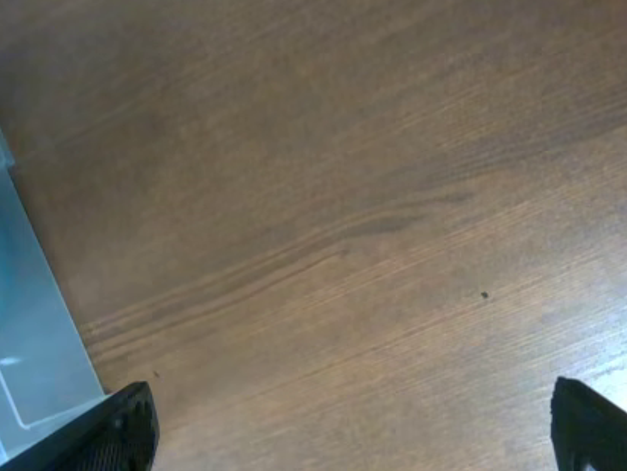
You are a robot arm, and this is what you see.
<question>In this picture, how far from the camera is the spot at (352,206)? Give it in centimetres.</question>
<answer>36.8 centimeters</answer>
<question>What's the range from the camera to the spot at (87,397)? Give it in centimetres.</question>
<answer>38.2 centimeters</answer>
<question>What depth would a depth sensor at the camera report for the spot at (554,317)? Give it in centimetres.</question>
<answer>34.1 centimeters</answer>
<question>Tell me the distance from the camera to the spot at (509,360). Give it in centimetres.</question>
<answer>34.7 centimeters</answer>
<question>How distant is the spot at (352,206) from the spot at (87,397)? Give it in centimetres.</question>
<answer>24.5 centimeters</answer>
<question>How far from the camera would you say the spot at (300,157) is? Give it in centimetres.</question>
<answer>37.5 centimeters</answer>
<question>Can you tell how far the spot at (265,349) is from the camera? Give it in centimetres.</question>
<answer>38.0 centimeters</answer>
